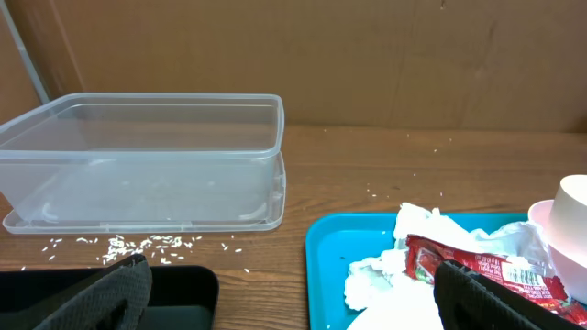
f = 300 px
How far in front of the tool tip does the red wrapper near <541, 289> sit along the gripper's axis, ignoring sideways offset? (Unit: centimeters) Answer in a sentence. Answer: Counting only the direction the gripper points, the red wrapper near <541, 289> is ahead of the jaw tips by 11.5 cm.
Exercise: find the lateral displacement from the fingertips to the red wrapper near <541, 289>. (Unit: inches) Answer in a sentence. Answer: The horizontal offset in the image from the tool tip to the red wrapper near <541, 289> is 8.6 in to the right.
